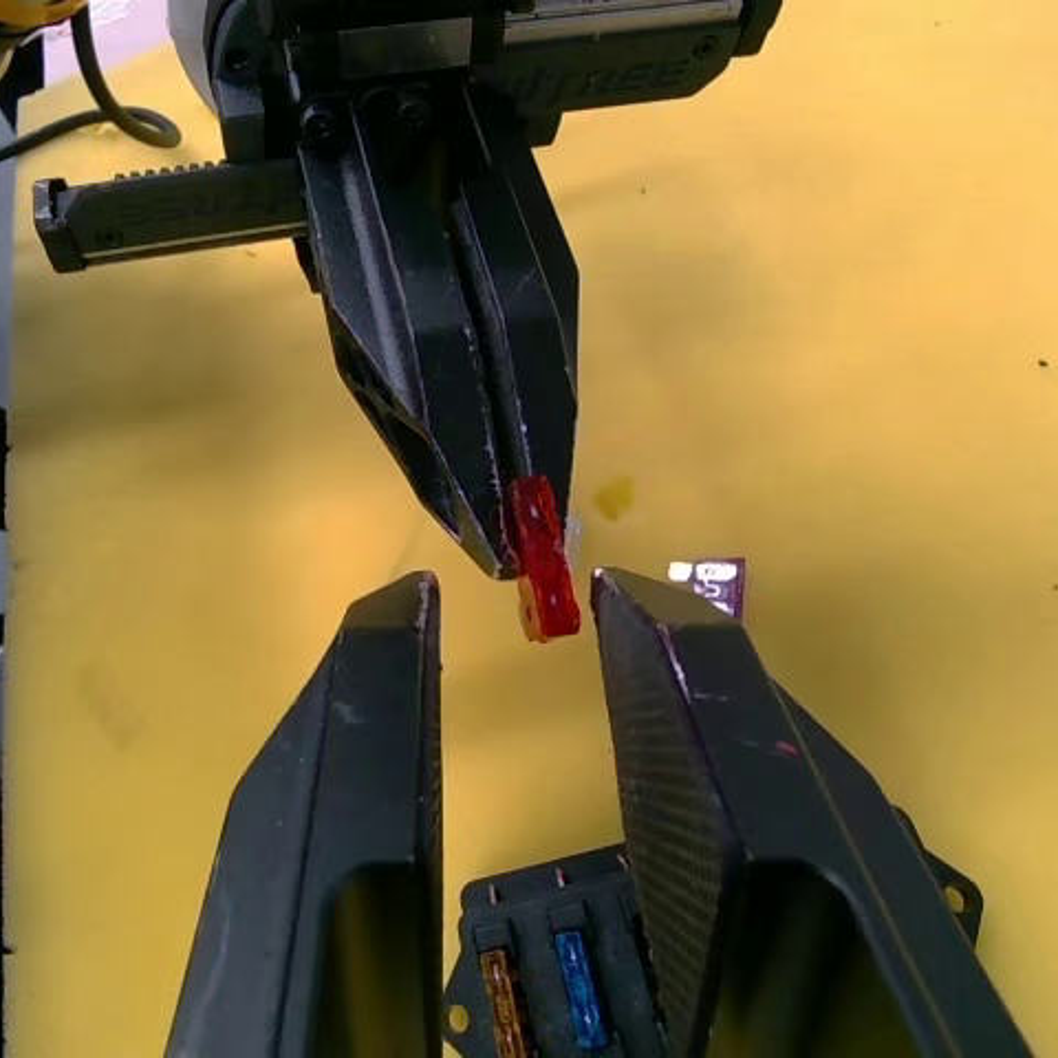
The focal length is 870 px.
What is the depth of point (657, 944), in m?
0.079
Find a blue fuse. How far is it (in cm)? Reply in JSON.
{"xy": [589, 1008], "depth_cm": 16.0}
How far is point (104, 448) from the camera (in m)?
0.279
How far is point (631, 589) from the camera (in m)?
0.094
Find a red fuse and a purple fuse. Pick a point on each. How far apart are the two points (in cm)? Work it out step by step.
Red fuse: at (552, 616), depth ≈ 10.3 cm
Purple fuse: at (717, 578), depth ≈ 21.8 cm
Gap across the image ≈ 5.8 cm
Depth gap = 21.8 - 10.3 = 11.5 cm
Straight-line distance = √(gap across the image² + depth gap²) = √(5.8² + 11.5²) = 12.9 cm
